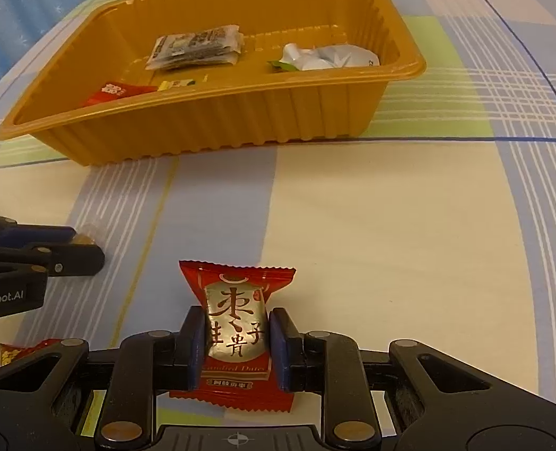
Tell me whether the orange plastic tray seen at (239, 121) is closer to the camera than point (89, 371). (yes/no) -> no
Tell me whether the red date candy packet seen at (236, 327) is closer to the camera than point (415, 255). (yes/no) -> yes
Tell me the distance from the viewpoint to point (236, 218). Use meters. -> about 0.233 m
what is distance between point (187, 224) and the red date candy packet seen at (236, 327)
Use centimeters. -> about 11.3 cm
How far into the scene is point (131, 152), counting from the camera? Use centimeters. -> about 26.2 cm
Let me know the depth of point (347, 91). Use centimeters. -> about 20.5 cm
